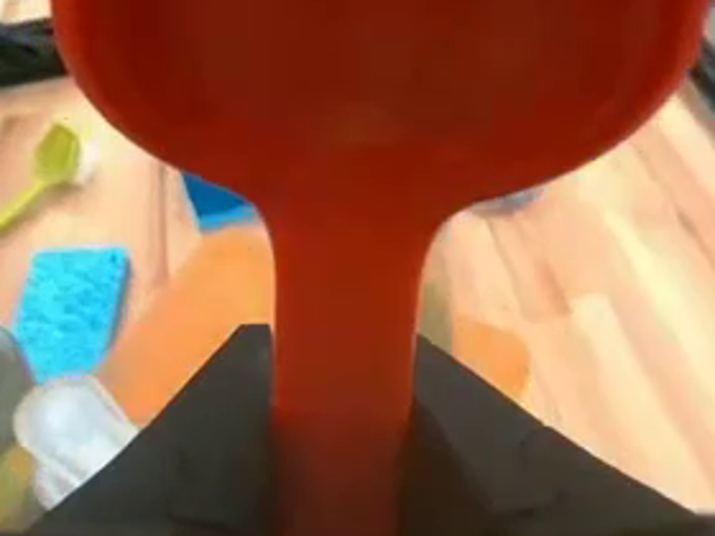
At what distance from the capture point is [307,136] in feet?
0.25

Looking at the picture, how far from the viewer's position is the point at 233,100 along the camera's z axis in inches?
2.90

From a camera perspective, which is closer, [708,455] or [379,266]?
[379,266]

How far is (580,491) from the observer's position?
0.07 meters

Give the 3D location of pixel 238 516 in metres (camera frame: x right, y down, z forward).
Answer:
(-0.009, 0.018, 0.061)

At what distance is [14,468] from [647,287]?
1.247 feet

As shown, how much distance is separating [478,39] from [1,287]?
0.52m

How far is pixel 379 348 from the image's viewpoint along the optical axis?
82mm

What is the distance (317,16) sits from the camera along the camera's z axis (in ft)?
0.24

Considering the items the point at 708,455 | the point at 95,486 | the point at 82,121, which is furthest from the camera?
the point at 82,121

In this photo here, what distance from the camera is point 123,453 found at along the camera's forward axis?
68mm

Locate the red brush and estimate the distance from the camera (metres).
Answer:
(374, 136), 0.076 metres

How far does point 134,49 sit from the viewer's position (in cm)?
7.1

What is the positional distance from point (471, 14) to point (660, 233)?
1.603 feet

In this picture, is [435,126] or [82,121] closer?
[435,126]

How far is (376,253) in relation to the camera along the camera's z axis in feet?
0.26

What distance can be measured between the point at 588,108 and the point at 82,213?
539 millimetres

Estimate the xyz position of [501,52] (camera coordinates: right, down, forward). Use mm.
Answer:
(13, -19, 75)
